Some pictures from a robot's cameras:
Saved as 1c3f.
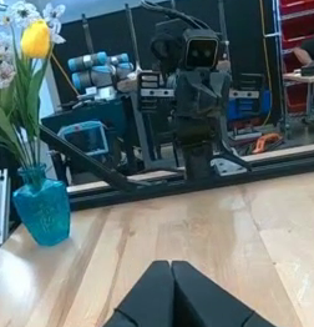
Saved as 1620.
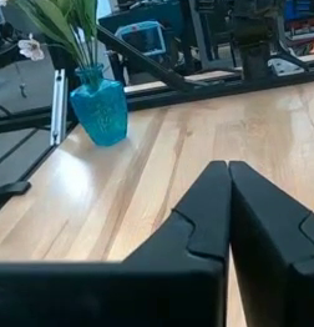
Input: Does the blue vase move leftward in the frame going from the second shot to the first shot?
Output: Yes
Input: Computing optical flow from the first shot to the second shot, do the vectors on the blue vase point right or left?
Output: Right
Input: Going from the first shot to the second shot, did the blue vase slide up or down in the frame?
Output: Up
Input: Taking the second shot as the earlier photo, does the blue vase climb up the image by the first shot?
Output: No
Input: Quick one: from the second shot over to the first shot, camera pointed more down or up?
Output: Up
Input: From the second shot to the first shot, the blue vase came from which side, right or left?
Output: Right
